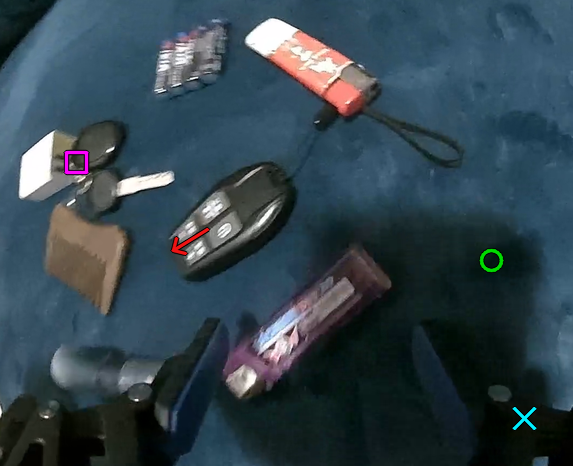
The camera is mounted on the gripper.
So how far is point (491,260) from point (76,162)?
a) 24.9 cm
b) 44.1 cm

a) 24.9 cm

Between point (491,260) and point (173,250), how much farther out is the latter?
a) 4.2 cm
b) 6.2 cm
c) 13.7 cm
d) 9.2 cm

a) 4.2 cm

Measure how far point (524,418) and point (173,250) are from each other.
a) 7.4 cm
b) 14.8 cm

b) 14.8 cm

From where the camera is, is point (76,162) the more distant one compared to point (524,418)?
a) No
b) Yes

b) Yes

